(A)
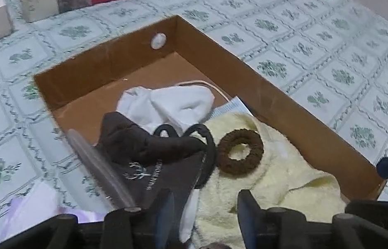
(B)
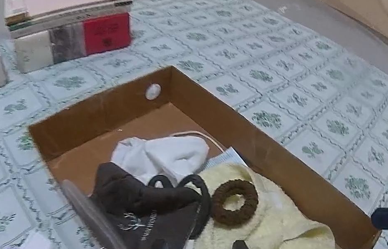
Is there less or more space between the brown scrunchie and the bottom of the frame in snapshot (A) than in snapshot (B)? More
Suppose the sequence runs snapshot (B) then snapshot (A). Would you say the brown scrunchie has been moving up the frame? Yes
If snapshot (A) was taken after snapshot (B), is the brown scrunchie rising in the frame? Yes
